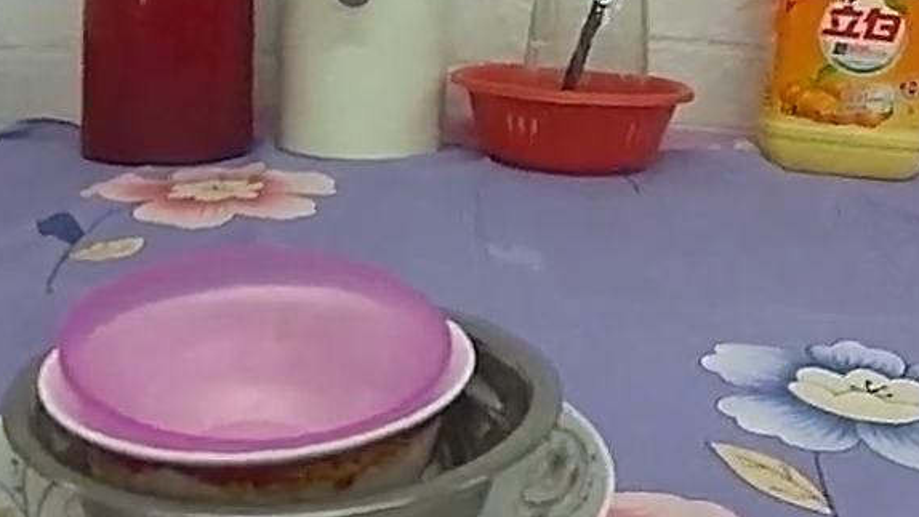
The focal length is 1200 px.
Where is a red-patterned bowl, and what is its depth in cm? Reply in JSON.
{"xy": [261, 468], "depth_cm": 24.4}
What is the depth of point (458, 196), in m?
0.758
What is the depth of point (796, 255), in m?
0.694
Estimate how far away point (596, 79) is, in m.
0.882
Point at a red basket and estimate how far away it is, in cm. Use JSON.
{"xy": [573, 116], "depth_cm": 83.2}
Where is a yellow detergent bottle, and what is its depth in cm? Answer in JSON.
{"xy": [854, 40], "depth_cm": 92.2}
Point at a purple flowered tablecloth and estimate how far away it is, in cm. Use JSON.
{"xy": [902, 288], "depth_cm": 65.3}
